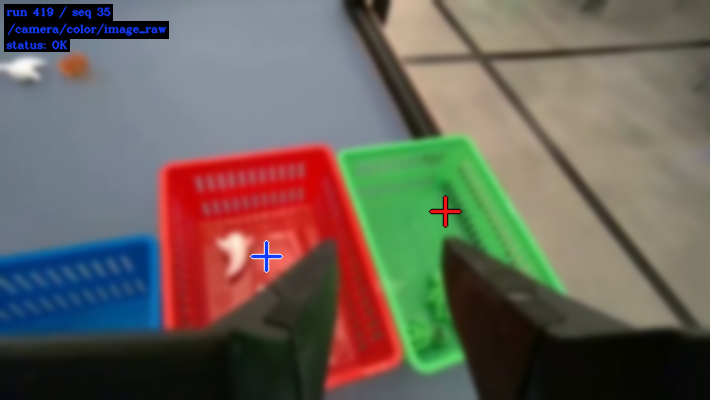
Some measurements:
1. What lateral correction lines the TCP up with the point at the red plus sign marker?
right by 69 millimeters
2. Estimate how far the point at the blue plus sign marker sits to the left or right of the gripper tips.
left by 74 millimeters
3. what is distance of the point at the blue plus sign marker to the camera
roughly 264 millimeters
